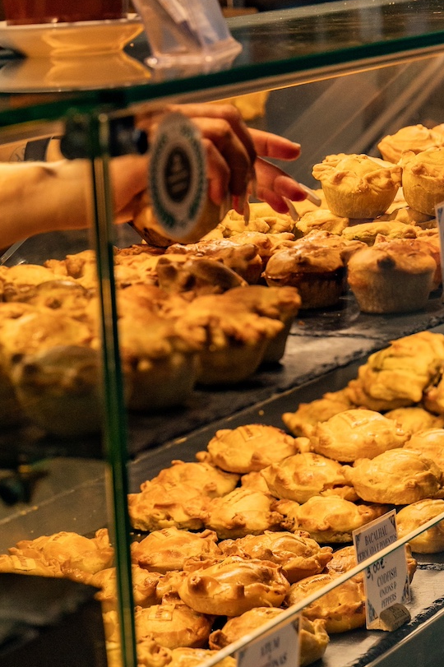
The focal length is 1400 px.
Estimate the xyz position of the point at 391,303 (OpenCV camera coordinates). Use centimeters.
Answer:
(18, -3, 153)

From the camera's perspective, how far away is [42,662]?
3.46 ft

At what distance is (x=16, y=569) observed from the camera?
3.78 feet

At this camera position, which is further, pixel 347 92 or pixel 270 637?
pixel 347 92

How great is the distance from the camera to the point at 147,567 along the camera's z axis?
1.73 meters

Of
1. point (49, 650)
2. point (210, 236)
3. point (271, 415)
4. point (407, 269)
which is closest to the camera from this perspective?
point (49, 650)

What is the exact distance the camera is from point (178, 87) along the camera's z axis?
3.65ft

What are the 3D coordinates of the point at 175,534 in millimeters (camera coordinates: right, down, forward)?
(-60, 259, 1803)

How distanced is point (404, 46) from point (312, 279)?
255 mm

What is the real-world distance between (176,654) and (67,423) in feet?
1.57

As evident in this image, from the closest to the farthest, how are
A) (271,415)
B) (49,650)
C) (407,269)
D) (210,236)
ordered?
(49,650), (210,236), (407,269), (271,415)

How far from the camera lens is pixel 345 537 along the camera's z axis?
1.83 metres

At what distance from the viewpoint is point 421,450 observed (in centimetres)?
201

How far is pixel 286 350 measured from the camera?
53.1 inches

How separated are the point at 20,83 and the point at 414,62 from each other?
0.74 m

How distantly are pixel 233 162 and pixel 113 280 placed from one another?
0.71 ft

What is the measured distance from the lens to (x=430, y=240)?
163cm

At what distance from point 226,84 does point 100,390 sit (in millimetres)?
292

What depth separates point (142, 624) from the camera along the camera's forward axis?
1572 mm

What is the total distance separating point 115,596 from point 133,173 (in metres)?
0.34

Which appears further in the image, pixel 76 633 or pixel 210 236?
pixel 210 236

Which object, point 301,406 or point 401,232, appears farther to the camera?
point 301,406

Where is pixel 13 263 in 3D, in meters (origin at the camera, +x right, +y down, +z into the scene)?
(-0.17, -0.06, 1.12)
